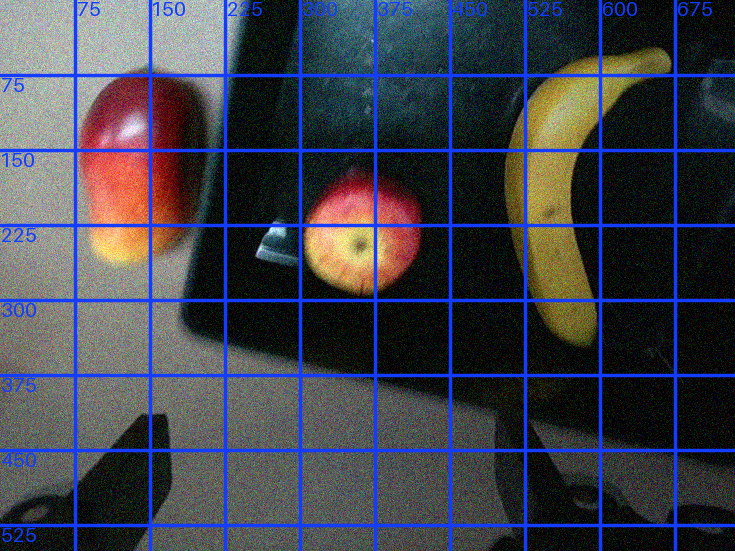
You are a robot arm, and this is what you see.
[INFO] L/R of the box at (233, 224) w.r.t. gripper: left
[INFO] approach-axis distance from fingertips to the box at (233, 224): 15.7 cm
